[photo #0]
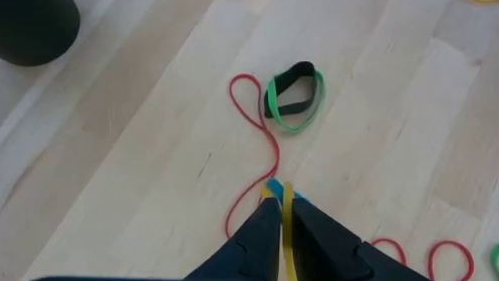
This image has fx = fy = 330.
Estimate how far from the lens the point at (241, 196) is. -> 9.9 inches
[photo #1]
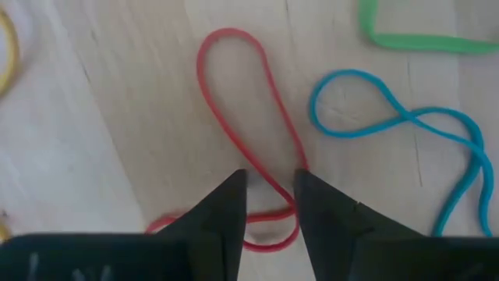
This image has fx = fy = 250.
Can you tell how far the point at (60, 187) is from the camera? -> 4.2 inches
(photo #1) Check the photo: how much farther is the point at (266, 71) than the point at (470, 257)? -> 2.2 inches
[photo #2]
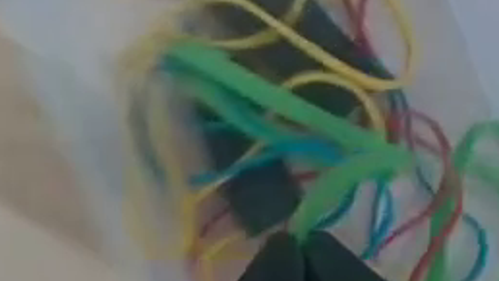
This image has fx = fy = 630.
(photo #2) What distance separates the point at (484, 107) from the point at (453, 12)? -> 1.3 inches
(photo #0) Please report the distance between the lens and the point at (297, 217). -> 3.6 inches
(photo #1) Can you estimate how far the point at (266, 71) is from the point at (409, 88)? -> 2.0 inches
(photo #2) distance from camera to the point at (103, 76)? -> 8.1 inches
